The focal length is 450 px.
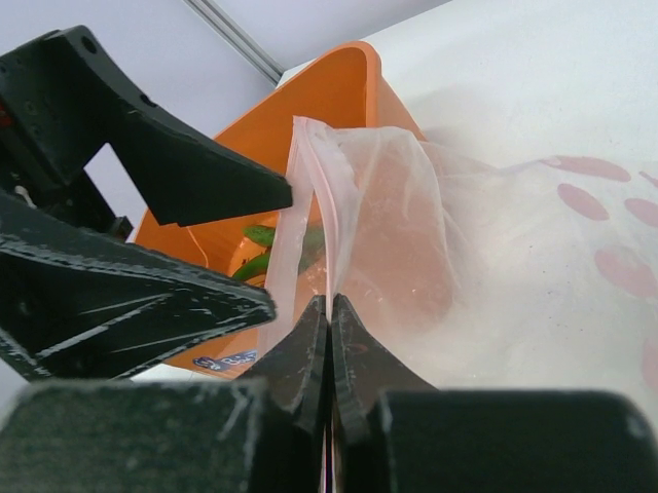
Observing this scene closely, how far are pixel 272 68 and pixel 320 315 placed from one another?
1.057 metres

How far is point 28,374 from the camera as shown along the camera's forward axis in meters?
0.142

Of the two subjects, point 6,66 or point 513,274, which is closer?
point 6,66

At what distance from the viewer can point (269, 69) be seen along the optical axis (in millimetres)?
1068

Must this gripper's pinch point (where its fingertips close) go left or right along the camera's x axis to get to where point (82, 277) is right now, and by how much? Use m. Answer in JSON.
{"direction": "left", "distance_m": 0.075}

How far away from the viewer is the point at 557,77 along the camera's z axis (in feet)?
1.506

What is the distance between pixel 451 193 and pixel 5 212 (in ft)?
1.281

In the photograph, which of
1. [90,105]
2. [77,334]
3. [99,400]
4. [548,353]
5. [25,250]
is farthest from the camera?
[548,353]

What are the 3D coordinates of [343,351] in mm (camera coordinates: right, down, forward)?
(3, 22, 95)

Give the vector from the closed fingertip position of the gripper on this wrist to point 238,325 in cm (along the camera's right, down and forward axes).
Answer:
(-3.0, 0.9, 0.5)

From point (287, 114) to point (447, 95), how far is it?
0.212 m

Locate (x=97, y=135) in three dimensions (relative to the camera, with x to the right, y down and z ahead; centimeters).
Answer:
(-10.6, -5.1, 20.2)

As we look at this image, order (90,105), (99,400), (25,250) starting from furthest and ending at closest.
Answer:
(90,105) → (25,250) → (99,400)

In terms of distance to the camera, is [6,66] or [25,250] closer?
[25,250]

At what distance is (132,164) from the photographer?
0.690 ft

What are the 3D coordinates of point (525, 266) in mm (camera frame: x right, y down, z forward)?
(163, 17, 368)

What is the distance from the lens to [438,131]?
0.540m

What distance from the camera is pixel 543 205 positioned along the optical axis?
15.32 inches

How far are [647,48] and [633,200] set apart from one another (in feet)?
0.543

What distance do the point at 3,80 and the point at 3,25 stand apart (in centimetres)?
74.9

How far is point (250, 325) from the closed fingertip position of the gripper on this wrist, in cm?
2.8

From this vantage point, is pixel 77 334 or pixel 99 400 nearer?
pixel 99 400

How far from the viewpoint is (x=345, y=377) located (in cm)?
8.2

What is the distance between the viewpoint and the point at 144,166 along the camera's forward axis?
0.210m

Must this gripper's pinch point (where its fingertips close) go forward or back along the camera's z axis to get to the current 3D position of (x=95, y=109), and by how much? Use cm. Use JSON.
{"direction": "forward", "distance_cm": 4.6}

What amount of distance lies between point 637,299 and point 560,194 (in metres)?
0.114

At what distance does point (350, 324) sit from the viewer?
115 mm
